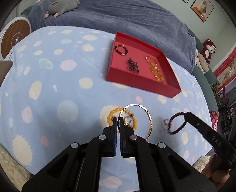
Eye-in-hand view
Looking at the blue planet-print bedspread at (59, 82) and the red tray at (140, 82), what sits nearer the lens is the blue planet-print bedspread.
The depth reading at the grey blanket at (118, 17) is 76.1 cm.
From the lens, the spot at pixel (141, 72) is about 28.8 cm away.
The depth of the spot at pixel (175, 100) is 28.7 cm.
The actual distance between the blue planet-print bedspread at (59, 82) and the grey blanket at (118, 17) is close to 105.7 cm.
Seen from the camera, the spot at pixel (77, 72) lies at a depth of 20.7 cm.
